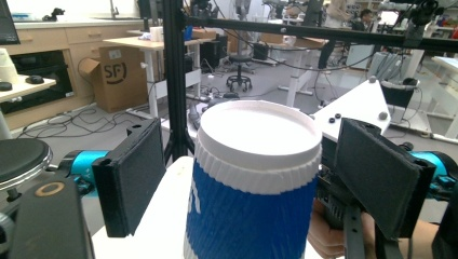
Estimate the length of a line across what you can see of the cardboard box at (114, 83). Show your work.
Physical size ≈ 63.7 cm
Edge pixels: (108, 46), (119, 109)
Size in the image = √((119 − 108)² + (109 − 46)²) = 64 px
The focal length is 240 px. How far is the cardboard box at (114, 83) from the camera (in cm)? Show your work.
Distance from the camera = focal length × physical size / size in the image = 240 × 63.7 / 64 = 238.9 cm
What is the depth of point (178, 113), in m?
1.395
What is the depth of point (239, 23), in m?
1.050
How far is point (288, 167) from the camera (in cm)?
7.2
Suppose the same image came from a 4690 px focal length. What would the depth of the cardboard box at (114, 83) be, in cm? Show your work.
Distance from the camera = focal length × physical size / size in the image = 4690 × 63.7 / 64 = 4668.0 cm
